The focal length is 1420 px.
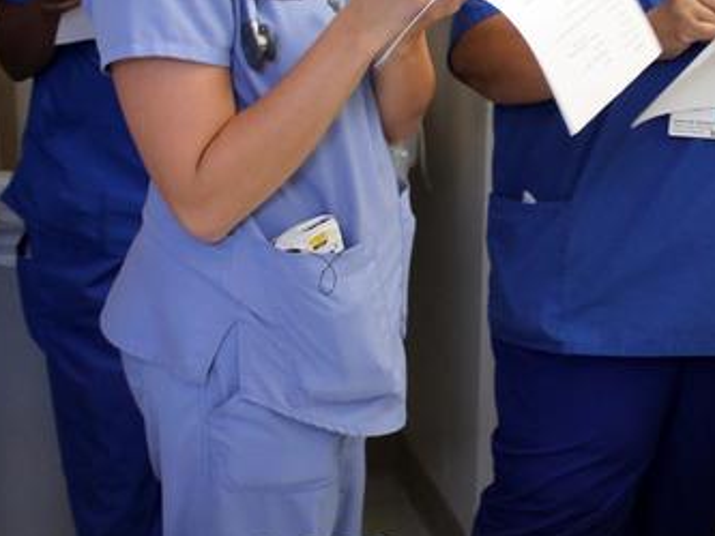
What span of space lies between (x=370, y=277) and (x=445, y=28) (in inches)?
46.7

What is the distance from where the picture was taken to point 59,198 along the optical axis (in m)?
2.12

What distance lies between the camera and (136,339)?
4.91ft

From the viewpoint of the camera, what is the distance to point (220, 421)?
1.47 m

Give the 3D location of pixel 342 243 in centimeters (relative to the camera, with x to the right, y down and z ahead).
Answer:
(-1, -3, 147)

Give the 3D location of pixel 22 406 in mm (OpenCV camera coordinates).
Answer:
(-554, 228, 2506)

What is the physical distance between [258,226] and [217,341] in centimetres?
12

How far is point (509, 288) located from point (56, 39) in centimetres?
74

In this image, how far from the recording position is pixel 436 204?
8.96 feet

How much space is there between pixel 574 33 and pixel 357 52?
228mm

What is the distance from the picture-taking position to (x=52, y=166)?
84.4 inches

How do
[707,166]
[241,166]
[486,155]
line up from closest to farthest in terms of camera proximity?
1. [241,166]
2. [707,166]
3. [486,155]

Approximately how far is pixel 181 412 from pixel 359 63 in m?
0.42

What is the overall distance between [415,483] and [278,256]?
165cm

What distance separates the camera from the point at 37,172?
2.17m

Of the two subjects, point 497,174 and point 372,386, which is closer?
point 372,386

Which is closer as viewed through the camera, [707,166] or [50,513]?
[707,166]

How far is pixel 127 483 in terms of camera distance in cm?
222

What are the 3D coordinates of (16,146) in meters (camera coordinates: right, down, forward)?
(-0.82, -0.30, 3.57)

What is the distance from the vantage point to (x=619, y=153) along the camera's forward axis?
1.84m

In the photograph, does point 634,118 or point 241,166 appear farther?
point 634,118

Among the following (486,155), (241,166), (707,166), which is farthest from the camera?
(486,155)

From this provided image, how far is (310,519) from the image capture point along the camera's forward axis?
153cm
